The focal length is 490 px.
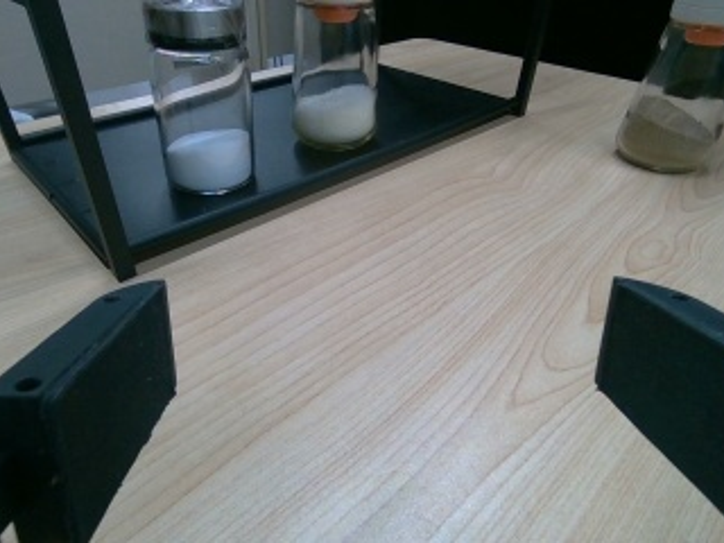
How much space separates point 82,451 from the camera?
0.211 feet

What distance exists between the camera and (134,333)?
79 mm

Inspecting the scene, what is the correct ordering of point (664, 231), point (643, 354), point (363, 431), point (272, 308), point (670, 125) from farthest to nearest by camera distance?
point (670, 125)
point (664, 231)
point (272, 308)
point (363, 431)
point (643, 354)

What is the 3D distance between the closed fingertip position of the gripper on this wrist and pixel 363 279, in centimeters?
15.3

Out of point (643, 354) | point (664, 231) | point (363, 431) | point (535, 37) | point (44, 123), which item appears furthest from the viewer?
point (535, 37)

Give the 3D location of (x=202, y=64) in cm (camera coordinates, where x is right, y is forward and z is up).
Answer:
(-8.9, 26.9, 11.6)

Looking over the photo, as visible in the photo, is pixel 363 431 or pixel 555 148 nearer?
pixel 363 431

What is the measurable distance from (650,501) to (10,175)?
42.7 centimetres

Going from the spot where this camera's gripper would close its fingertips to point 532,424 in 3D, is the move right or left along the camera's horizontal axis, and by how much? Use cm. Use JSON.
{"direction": "right", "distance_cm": 6.4}

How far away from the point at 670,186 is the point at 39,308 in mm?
424

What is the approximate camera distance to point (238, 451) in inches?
7.02

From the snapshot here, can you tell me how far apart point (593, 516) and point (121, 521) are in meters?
0.157

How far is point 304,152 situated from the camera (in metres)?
0.375

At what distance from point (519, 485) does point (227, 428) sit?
0.108m

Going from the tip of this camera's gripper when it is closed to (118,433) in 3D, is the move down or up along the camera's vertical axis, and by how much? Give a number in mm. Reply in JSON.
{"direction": "down", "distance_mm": 18}

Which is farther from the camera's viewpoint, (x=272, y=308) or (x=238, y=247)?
(x=238, y=247)

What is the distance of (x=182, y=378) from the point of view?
0.205 m

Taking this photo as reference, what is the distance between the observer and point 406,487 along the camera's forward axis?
0.172m

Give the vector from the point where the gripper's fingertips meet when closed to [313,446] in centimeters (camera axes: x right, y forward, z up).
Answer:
(-2.1, 6.8, -5.8)

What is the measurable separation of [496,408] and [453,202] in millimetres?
174

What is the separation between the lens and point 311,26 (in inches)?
13.34

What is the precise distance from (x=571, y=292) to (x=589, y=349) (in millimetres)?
43

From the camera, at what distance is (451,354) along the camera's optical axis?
0.225m

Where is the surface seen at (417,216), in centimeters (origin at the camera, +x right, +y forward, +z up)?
(3.6, 32.5, 3.6)

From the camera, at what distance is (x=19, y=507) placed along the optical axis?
60 millimetres

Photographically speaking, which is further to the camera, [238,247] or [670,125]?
[670,125]

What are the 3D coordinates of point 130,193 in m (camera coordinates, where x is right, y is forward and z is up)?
(-0.153, 0.314, 0.051)
